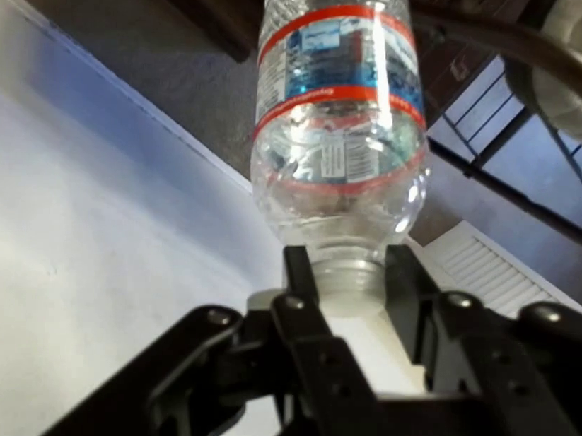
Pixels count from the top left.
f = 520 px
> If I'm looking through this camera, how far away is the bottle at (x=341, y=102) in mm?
about 176mm
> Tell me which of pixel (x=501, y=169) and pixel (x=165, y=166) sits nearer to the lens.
pixel (x=165, y=166)
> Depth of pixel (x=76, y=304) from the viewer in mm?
about 373mm
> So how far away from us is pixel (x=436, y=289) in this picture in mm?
about 140mm
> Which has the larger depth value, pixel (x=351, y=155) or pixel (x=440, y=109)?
pixel (x=440, y=109)
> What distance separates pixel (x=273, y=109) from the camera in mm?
about 186mm
